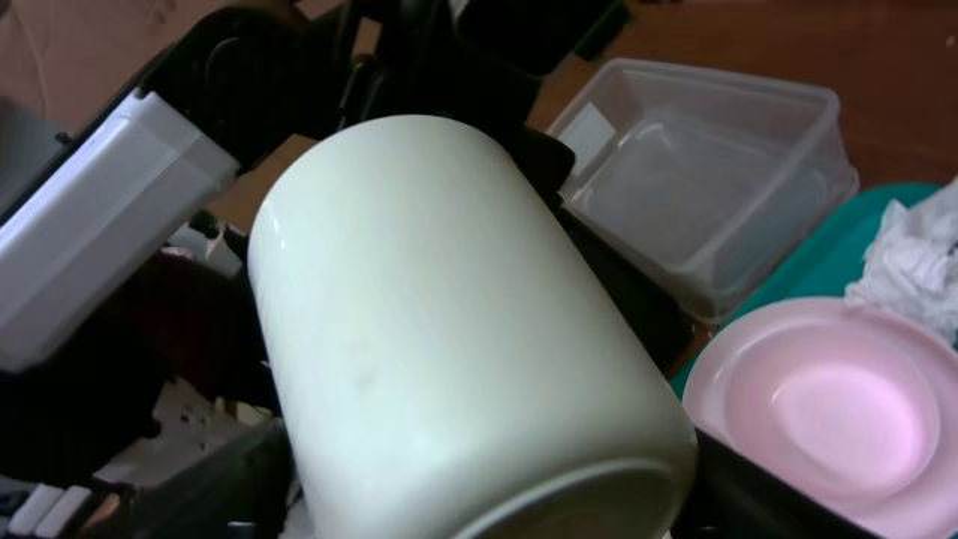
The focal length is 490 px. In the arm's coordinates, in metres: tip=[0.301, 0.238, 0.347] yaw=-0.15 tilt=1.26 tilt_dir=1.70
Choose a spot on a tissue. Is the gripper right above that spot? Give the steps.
Tissue: pixel (913, 247)
Going straight down, the gripper lands at: (473, 446)
Error right in the picture ≈ 0.137 m
Error up in the picture ≈ 0.207 m
Picture right, in the arm's axes = (cos(yaw), sin(yaw)) = (cos(-0.15), sin(-0.15)) = (0.989, -0.149)
Picture up, in the arm's axes = (-sin(yaw), cos(yaw)) = (0.149, 0.989)
Move = error right × picture right + error up × picture up = 0.137 × (0.989, -0.149) + 0.207 × (0.149, 0.989) = (0.166, 0.184) m
Target = tip + move = (0.301, 0.238) + (0.166, 0.184) = (0.467, 0.422) m
Length of the move = √(0.166² + 0.184²) = 0.248 m
Lined up (within 0.02 m)? 0.248 ≥ 0.02, so no
